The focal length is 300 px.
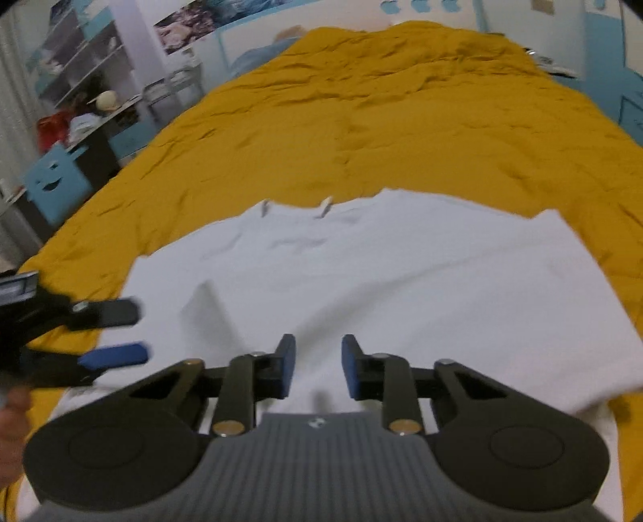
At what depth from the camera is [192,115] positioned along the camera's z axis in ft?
2.961

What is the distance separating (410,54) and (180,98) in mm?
1418

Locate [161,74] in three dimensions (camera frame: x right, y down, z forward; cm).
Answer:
(-108.6, -138.8, 155.3)

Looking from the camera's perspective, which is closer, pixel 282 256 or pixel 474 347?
pixel 474 347

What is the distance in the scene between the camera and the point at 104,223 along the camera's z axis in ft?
1.835

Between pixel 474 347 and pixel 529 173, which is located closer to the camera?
pixel 474 347

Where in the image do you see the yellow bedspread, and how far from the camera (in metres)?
(402, 121), 0.494 metres

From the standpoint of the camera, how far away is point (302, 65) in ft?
3.335

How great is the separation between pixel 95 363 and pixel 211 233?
0.242m

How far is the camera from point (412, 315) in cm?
22.4

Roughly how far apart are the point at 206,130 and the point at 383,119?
1.977ft

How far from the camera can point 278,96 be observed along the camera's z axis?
2.987 feet

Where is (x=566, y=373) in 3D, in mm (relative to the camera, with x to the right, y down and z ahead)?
(164, 66, 138)

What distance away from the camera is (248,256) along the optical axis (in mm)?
333

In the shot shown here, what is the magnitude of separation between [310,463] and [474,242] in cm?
26.5

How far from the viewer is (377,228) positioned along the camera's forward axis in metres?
0.307

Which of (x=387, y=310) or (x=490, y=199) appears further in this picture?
(x=490, y=199)

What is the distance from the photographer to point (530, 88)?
56.1cm
